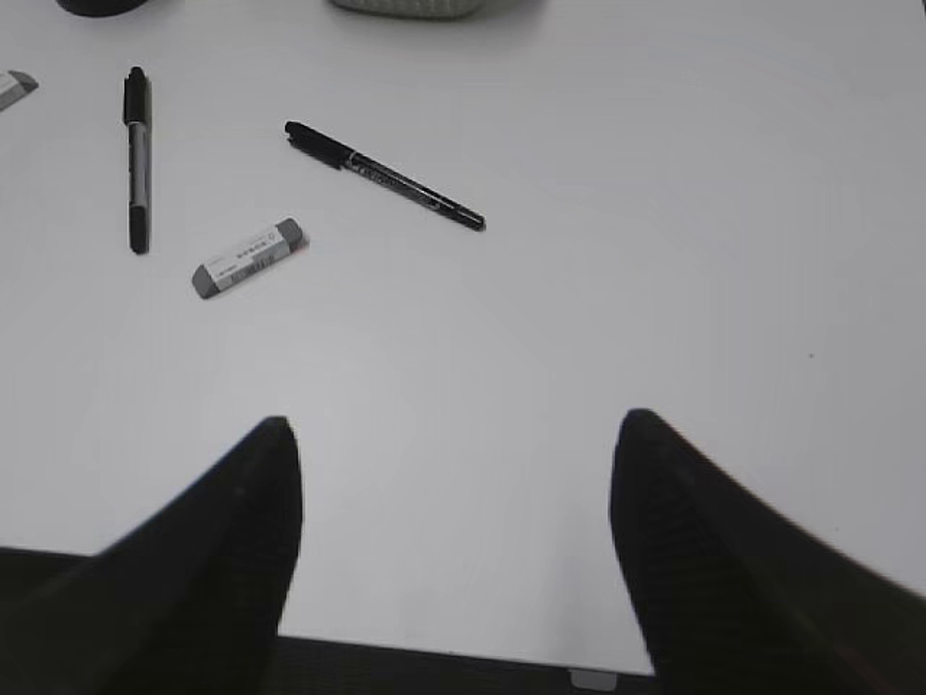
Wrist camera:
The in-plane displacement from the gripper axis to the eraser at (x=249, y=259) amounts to 0.11m left and 0.06m down.
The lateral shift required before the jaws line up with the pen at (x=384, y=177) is 0.04m left.
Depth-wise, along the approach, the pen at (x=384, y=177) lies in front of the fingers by 0.32m.
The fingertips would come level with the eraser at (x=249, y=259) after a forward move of 0.27m.
